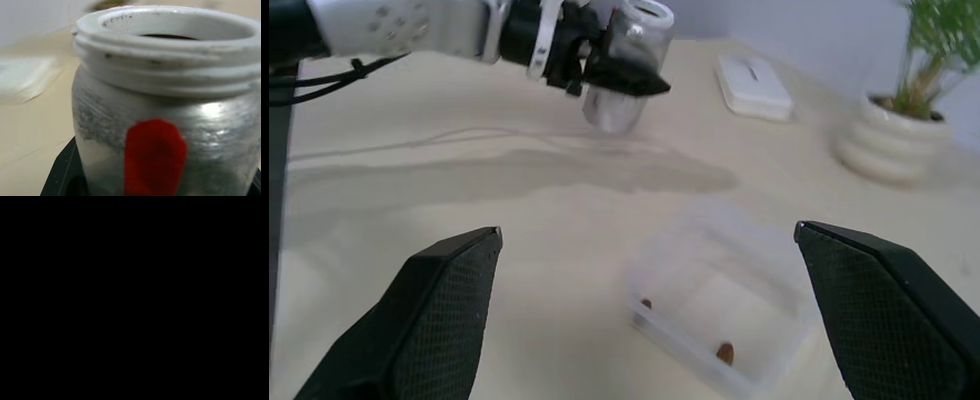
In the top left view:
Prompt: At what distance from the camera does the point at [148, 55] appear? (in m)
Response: 0.083 m

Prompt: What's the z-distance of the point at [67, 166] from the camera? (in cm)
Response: 6.3 cm

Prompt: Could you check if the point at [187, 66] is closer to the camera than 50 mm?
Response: nope

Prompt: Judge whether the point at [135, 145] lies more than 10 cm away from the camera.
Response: nope

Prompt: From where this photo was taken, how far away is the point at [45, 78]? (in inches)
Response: 13.1 in

